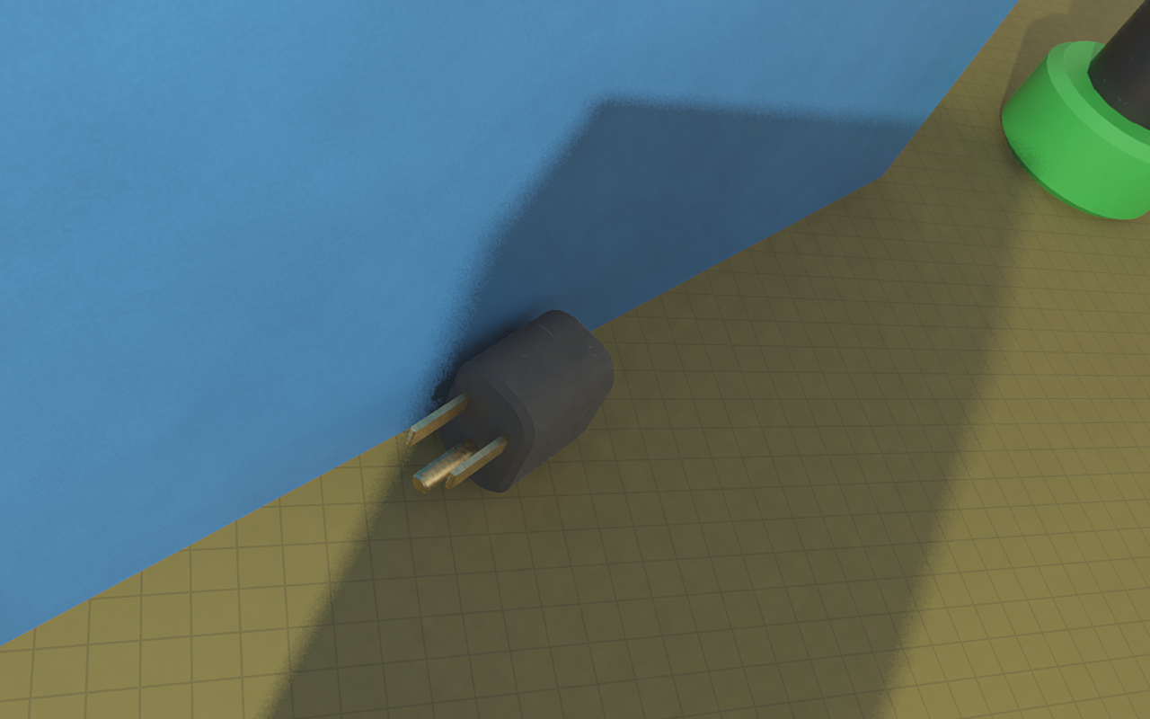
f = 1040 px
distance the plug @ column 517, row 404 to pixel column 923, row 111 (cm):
19.8
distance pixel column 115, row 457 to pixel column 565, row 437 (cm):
10.2
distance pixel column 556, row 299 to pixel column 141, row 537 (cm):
10.4
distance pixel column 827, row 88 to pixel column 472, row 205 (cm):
12.0
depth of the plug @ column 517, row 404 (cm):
21.7
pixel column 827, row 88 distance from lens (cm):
25.9
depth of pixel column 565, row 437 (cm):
24.0
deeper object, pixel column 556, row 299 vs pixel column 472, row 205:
pixel column 556, row 299
